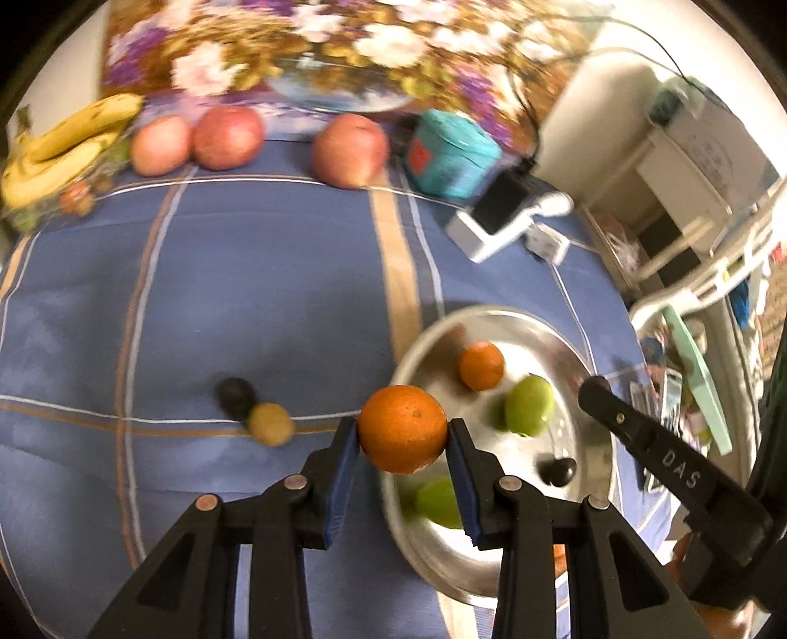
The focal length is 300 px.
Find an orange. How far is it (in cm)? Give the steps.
Position in the image: (403, 429)
Edge pixels: (357, 429), (446, 429)
Span in pixels = 446 - 357 = 89 px
Physical span ≈ 3.4 cm
Depth = focal length × physical span / span in pixels = 300 × 3.4 / 89 = 11.5 cm
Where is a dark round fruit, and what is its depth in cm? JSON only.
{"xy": [236, 395], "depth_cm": 15.3}
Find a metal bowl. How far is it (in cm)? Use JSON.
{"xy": [466, 573], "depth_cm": 15.9}
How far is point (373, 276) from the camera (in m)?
0.235
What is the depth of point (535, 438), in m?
0.237
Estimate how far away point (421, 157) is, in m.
0.289
